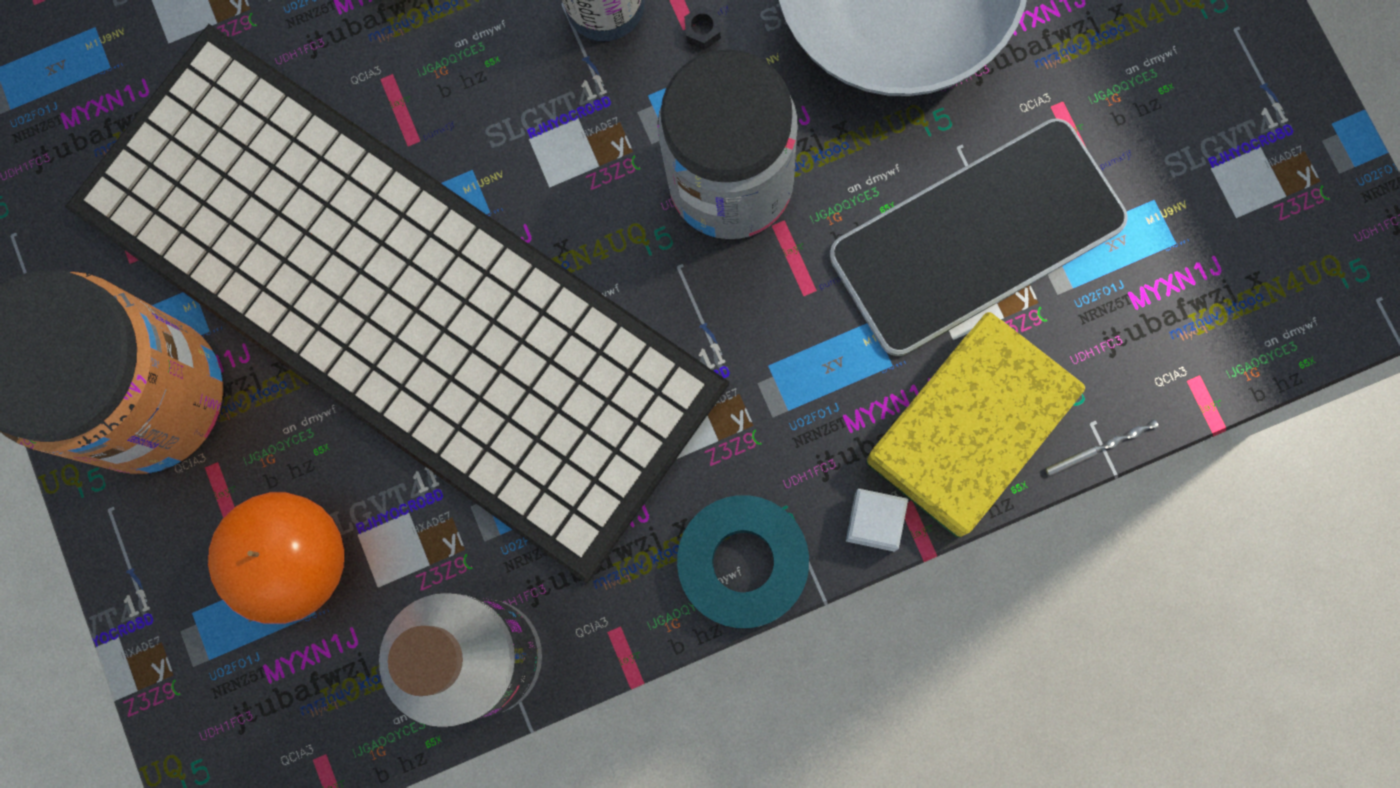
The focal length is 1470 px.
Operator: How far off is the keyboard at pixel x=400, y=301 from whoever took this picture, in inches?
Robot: 31.3
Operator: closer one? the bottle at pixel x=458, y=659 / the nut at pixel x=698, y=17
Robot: bottle
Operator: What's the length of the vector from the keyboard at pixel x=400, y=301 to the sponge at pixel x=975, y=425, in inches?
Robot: 12.3
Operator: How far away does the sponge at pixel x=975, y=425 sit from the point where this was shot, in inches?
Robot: 29.6
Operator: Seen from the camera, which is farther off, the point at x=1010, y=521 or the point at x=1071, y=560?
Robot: point at x=1071, y=560
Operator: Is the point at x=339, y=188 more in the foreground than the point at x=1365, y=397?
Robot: Yes.
